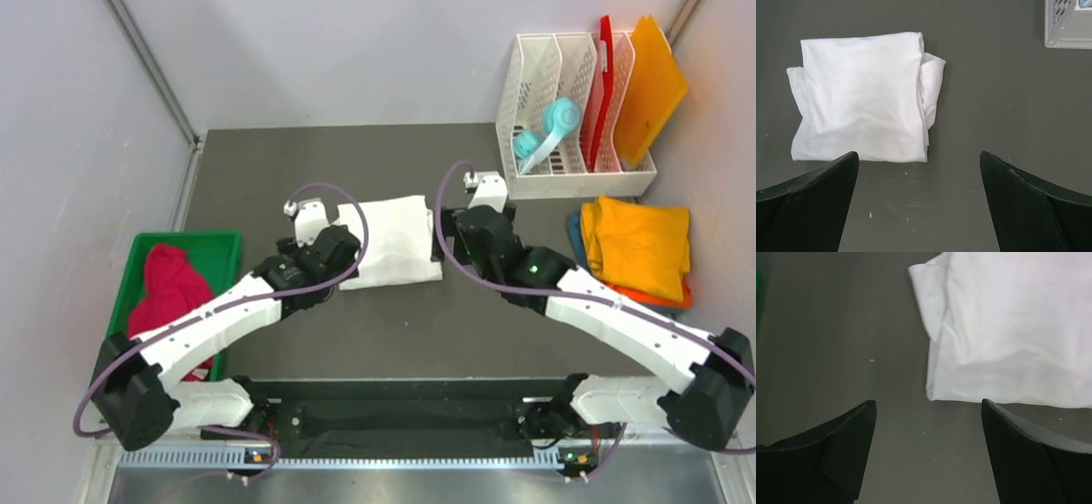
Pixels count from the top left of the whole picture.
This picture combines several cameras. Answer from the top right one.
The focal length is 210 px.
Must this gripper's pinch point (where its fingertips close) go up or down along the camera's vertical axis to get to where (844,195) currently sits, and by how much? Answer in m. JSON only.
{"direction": "down", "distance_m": 0.020}

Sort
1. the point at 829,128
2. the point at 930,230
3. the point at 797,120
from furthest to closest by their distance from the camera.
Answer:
the point at 797,120, the point at 829,128, the point at 930,230

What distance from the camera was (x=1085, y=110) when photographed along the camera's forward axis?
33.0 cm

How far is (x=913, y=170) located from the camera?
0.345 metres

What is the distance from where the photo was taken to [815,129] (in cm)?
35.6

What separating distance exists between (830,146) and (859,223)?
0.448 feet

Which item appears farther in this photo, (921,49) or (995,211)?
(921,49)

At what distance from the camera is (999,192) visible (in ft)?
0.370

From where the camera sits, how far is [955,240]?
12.51 inches

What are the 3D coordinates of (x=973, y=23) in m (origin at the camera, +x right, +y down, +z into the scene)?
(0.093, -0.195, 0.381)

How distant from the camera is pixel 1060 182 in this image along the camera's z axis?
12.41 inches

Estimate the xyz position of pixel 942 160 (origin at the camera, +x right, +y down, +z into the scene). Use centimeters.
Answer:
(3.0, 5.4, 34.2)

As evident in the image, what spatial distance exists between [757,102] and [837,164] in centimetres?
40.9

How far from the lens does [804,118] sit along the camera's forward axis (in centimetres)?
36.0

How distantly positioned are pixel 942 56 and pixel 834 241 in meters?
0.338

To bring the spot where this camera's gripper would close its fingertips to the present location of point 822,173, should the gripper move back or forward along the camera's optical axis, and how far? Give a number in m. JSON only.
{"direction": "back", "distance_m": 0.051}

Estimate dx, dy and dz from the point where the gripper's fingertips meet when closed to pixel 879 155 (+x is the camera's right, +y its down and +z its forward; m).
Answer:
(-0.068, 0.023, 0.178)

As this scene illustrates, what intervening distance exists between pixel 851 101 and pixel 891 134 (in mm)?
95

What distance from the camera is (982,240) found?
31.3 cm

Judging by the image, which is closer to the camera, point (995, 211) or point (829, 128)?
point (995, 211)

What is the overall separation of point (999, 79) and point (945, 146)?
0.489 feet

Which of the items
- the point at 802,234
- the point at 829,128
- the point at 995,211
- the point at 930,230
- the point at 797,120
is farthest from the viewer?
the point at 797,120

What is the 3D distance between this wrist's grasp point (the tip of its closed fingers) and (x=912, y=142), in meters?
0.177

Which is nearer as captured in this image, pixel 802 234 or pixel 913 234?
pixel 802 234

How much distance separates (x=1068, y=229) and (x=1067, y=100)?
1.135ft

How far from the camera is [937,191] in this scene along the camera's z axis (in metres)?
0.334

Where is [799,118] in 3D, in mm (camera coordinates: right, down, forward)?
(-234, -18, 385)
